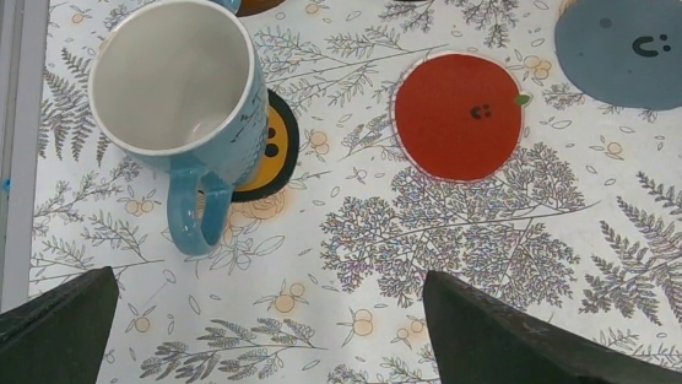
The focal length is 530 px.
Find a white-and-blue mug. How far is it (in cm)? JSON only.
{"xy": [176, 85], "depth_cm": 31.0}
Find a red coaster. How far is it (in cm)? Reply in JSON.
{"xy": [461, 99], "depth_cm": 33.1}
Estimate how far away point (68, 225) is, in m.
0.352
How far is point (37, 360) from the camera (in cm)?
10.1
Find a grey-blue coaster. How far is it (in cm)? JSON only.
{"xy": [634, 50], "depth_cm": 32.0}
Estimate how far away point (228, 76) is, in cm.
30.2
